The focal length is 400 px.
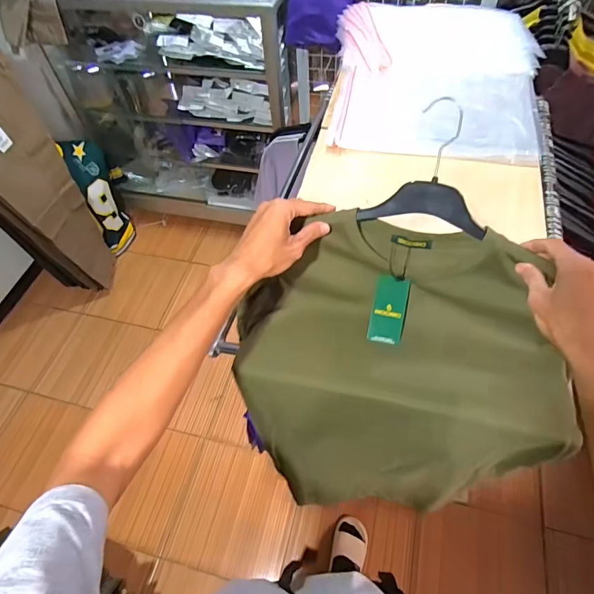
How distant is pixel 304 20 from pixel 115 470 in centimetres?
143.0

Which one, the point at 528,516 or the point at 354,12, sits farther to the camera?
the point at 528,516

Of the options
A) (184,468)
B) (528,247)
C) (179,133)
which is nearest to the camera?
(528,247)

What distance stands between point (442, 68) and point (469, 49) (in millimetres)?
107

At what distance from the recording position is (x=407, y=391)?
0.560 metres

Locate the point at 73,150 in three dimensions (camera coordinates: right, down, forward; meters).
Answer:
(-0.908, -0.596, 1.644)

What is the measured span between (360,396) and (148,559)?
1161 mm

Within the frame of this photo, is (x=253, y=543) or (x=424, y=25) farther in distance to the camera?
(x=253, y=543)

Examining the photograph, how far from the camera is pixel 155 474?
1.463 m

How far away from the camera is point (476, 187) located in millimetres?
724

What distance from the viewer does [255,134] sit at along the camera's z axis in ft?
5.711

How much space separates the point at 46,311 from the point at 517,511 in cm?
201.7

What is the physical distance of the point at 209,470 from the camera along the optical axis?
4.776 feet

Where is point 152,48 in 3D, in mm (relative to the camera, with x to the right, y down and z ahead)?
(-528, -906, 1479)

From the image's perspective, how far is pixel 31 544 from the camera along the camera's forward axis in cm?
25.9

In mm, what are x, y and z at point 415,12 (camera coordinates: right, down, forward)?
(316, -762, 1085)

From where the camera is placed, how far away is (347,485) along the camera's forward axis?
67.7 centimetres

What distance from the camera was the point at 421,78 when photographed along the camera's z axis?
0.908 meters

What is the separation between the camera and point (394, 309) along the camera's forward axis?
0.567 m

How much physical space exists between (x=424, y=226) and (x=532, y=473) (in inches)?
43.47

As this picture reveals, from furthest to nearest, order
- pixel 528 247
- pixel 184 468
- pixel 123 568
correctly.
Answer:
pixel 184 468 → pixel 123 568 → pixel 528 247

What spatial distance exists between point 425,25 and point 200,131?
1.001 m

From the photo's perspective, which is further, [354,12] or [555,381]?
[354,12]
